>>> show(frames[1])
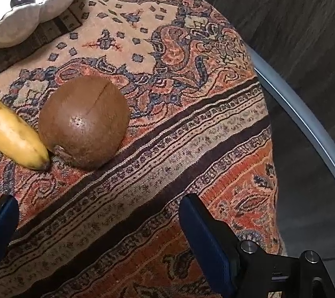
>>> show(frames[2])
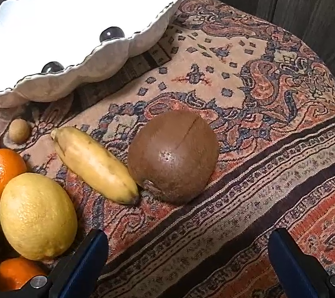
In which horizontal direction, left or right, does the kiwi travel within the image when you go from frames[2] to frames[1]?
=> Left.
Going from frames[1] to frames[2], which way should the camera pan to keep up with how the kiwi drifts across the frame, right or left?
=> Right.
